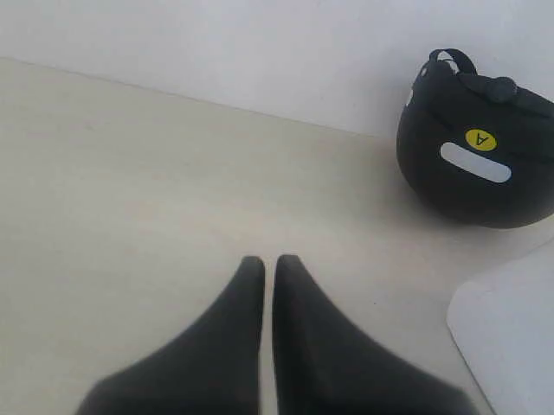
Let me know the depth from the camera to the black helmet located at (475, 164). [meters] I'd say 0.401m.
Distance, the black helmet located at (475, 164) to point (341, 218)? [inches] I get 5.7in.
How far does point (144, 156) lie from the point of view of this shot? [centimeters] The camera is 49.4cm from point (144, 156).
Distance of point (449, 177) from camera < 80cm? yes
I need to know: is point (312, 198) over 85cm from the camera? no
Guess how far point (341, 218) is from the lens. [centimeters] Looks like 47.3cm.
